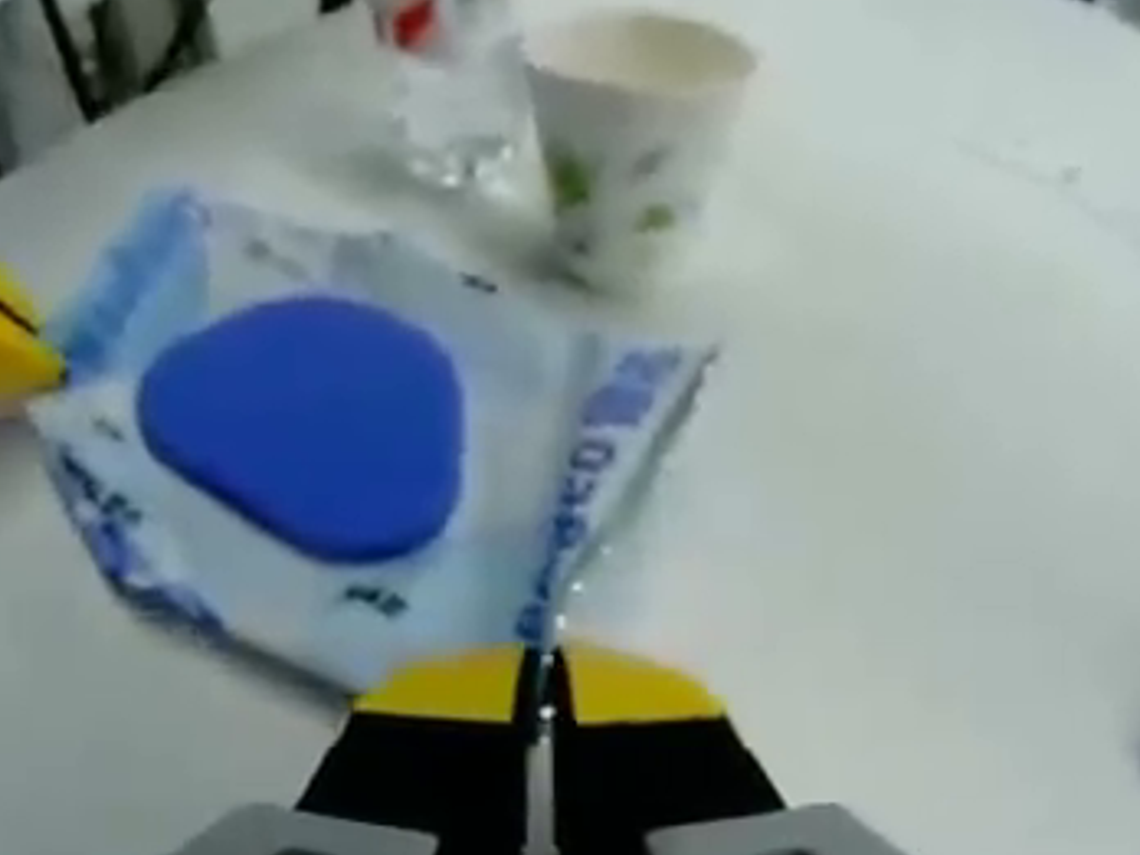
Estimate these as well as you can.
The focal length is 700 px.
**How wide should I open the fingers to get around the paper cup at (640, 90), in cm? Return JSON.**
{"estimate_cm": 6}

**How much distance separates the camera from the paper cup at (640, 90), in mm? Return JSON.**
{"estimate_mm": 178}

